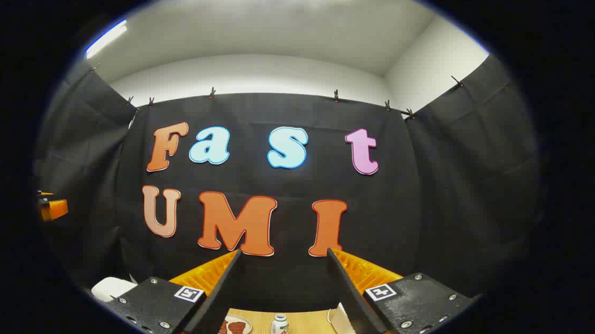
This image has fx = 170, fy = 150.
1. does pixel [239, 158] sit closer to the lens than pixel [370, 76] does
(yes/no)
Yes.
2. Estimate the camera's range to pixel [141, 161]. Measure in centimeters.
72.4 centimetres or so.
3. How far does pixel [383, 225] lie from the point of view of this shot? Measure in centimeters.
It's about 74.8 centimetres away.
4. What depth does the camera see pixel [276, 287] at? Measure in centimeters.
Estimated at 60.1 centimetres.
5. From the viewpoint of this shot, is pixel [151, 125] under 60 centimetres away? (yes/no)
No.
